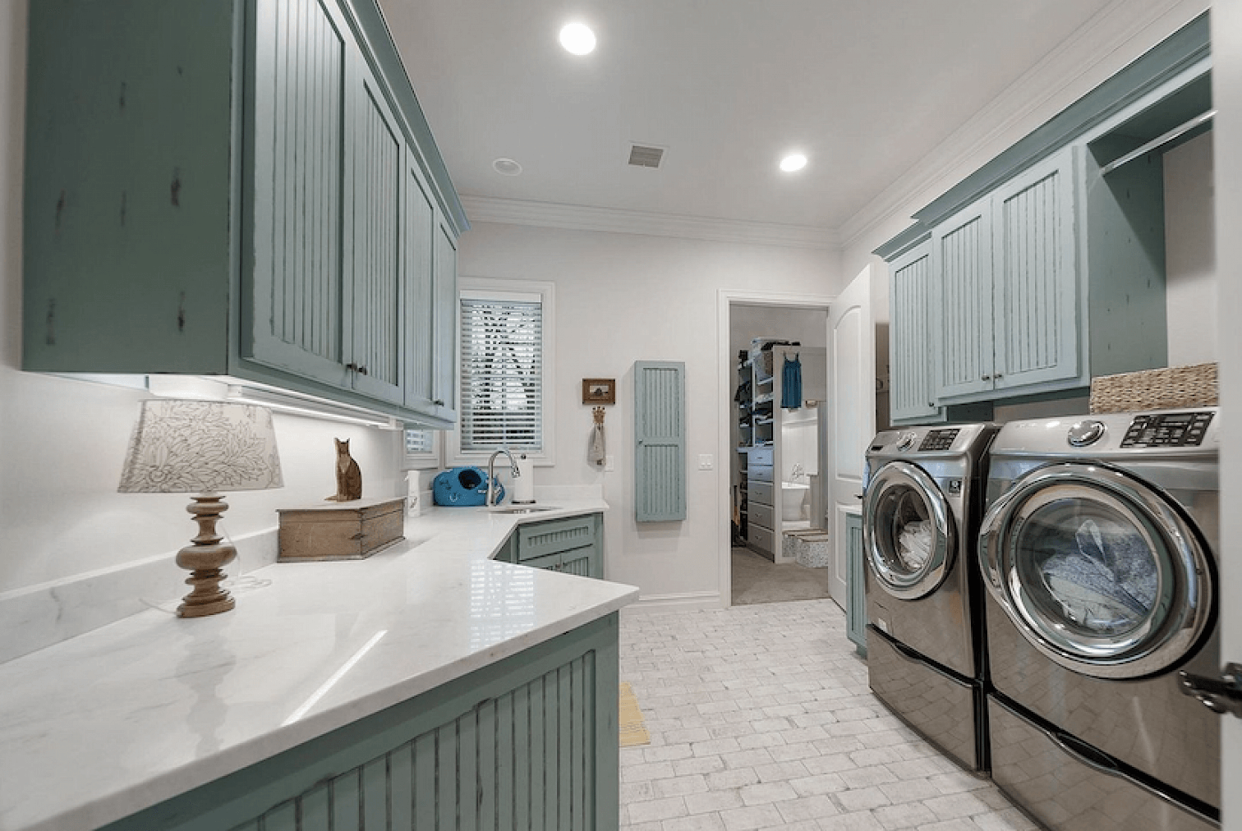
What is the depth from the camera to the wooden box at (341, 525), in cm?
153.9
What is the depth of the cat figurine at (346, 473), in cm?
185.7
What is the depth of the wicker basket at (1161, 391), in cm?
145.0
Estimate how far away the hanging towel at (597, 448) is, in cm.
359.6
